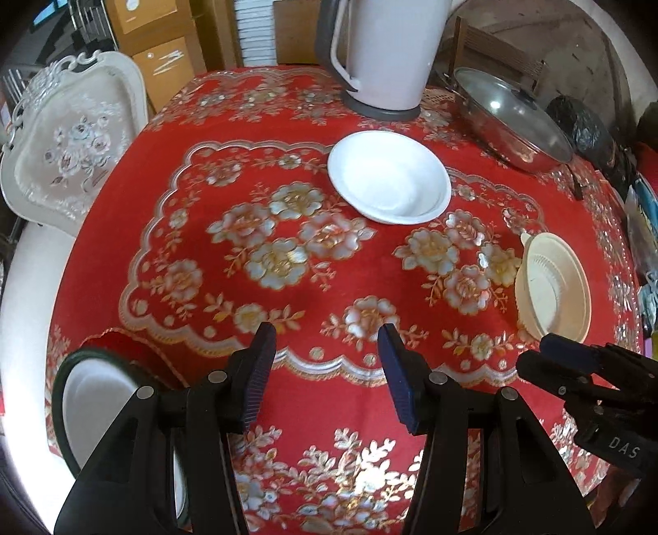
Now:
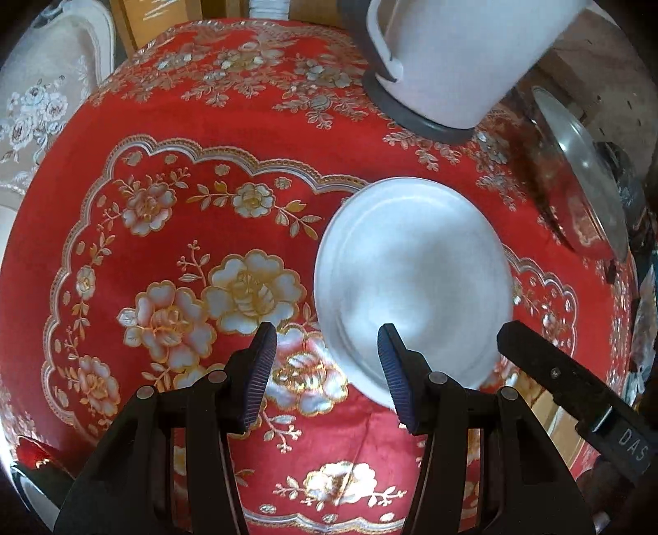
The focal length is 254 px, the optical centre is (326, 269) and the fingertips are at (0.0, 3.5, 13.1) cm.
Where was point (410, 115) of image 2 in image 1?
[372, 109]
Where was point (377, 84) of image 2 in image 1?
[349, 96]
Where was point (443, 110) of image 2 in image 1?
[391, 101]
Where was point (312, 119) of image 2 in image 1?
[314, 121]
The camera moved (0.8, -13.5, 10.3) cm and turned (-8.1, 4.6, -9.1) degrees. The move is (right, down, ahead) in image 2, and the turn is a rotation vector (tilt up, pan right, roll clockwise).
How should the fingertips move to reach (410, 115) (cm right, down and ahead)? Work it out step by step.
Same point in image 1: (372, 109)
Lens distortion: too large to triangulate
Depth by eye: about 19.8 cm
Right of the camera: about 7.9 cm
Down from the camera: about -14.5 cm
From the fingertips = (right, down, depth) - fingertips = (7.9, -14.5, 19.8) - (0.0, 3.5, 13.1) = (7.9, -18.0, 6.7) cm
If I closed now, would that point be between the fingertips? no
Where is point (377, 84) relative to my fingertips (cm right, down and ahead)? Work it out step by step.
Same point in image 1: (349, 96)
Lens distortion: too large to triangulate
Depth by eye: about 20.0 cm
Right of the camera: about 5.1 cm
Down from the camera: about -18.4 cm
From the fingertips = (right, down, depth) - fingertips = (5.1, -18.4, 20.0) - (0.0, 3.5, 13.1) = (5.1, -21.9, 6.9) cm
If I closed now, would that point be between the fingertips? no
